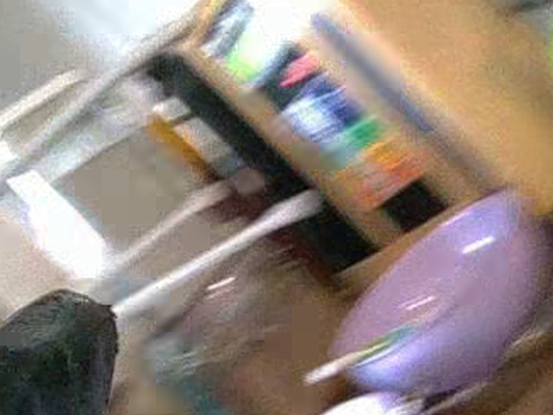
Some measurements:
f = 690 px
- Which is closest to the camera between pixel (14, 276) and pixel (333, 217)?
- Pixel (333, 217)
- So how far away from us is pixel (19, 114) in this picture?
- 51.6 centimetres
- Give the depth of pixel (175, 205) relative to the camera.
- 56.8 centimetres
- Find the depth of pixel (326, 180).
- 54.7 centimetres
